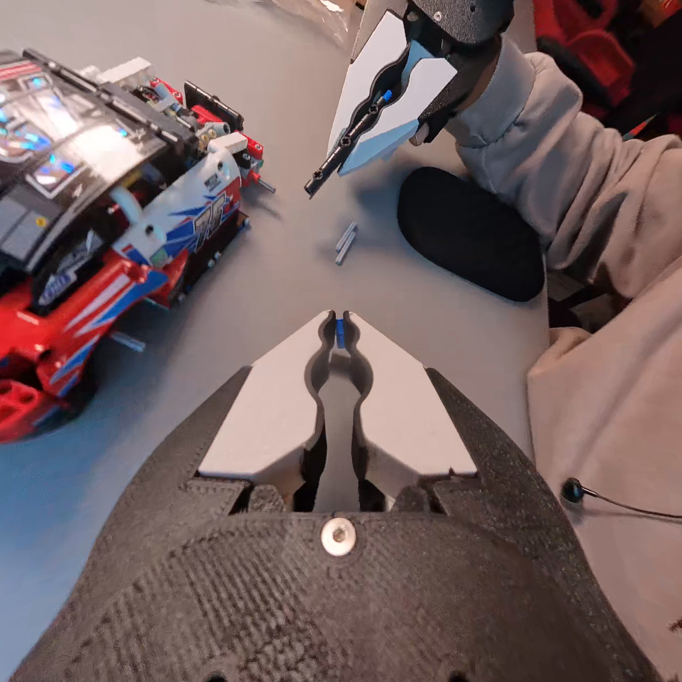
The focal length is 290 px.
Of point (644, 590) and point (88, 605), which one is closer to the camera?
point (88, 605)

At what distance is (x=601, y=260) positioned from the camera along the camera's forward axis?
1.075 feet

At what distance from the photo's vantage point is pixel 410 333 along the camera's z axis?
0.241 metres

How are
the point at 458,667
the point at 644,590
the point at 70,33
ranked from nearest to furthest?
1. the point at 458,667
2. the point at 644,590
3. the point at 70,33

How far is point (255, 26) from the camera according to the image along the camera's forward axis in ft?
1.053

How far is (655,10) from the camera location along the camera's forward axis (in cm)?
290.2

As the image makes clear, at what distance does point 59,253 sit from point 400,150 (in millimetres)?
346

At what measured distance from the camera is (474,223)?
0.990 feet

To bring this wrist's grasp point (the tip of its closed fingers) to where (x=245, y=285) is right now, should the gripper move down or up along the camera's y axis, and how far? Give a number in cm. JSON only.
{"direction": "up", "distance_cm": 2.5}

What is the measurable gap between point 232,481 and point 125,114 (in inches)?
6.99

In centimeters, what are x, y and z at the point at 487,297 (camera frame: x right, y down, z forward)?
(15.1, -4.5, 29.6)

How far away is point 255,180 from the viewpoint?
220mm

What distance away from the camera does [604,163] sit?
1.016 feet

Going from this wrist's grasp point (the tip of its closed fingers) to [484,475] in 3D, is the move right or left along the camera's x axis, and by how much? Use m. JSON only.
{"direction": "right", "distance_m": 0.032}

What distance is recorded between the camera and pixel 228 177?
0.595 feet

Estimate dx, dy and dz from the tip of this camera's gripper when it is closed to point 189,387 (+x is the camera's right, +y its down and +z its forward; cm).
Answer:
(-8.7, 4.1, 1.2)

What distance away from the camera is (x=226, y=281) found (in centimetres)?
19.7

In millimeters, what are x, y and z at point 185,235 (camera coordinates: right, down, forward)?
(-89, -61, 164)

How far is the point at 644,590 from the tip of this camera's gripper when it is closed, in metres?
0.225

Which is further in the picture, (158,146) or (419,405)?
(158,146)

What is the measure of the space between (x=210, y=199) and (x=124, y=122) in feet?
0.158

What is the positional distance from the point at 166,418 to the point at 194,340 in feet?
0.154

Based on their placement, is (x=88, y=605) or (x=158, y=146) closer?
(x=88, y=605)

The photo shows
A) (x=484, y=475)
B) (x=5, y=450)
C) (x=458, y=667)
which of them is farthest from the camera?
(x=5, y=450)

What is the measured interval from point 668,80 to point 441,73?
3.419ft

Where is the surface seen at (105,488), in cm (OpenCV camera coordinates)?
(-11.1, 7.0, 13.5)

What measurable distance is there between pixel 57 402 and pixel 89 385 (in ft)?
0.079
